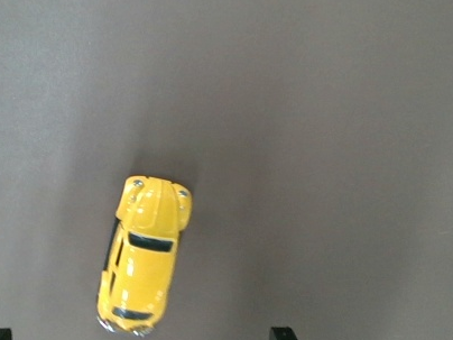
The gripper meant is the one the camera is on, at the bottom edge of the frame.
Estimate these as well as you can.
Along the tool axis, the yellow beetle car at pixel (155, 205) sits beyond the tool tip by 0.122 m.
